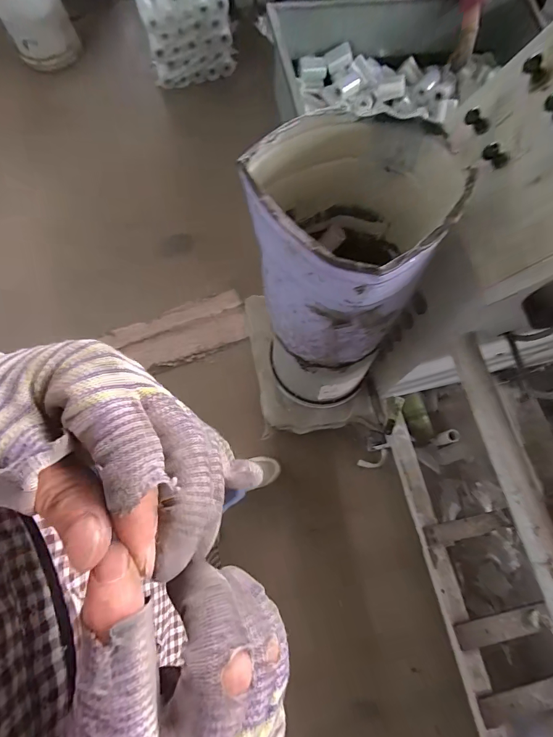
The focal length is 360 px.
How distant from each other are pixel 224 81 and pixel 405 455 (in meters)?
2.153

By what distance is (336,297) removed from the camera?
49.7cm

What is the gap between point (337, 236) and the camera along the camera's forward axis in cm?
76.0

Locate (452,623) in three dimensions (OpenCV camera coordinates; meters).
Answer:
(0.484, 0.700, 0.980)

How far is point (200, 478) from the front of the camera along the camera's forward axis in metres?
0.140

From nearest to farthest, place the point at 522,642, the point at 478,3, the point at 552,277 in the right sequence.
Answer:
the point at 552,277 → the point at 522,642 → the point at 478,3

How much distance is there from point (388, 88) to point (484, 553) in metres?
1.903

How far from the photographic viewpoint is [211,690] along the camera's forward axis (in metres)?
0.112

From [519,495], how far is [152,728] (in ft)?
2.176

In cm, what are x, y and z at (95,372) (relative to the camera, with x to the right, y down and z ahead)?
(-6.8, 0.2, 13.5)

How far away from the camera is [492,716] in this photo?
0.931m

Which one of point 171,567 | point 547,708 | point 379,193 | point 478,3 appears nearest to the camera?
point 171,567

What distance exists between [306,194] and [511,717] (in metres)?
1.352

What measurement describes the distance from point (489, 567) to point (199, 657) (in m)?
1.404

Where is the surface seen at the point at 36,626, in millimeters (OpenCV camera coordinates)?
(-116, 125, 173)

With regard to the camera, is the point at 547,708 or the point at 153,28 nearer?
the point at 547,708

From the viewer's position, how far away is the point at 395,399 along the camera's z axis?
117.3cm

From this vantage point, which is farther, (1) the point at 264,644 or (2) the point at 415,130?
(2) the point at 415,130

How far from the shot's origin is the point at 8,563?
17.2 centimetres

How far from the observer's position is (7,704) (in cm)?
14.4

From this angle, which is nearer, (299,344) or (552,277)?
(552,277)

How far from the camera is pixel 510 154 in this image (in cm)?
53.3

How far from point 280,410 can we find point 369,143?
0.787 m
